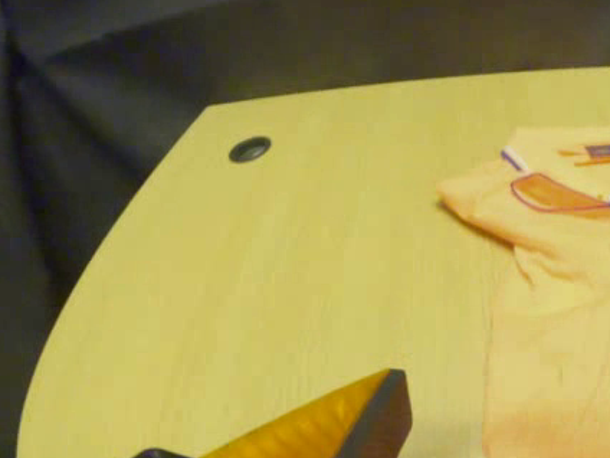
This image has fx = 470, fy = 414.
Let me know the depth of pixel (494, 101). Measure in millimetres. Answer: 501
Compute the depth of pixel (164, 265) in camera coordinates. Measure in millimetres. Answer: 449
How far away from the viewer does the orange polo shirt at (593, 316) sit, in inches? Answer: 9.4
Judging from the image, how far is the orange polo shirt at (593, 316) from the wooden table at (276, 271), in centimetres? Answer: 25.0
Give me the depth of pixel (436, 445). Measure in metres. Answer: 0.235
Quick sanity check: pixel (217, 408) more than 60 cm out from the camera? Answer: nope
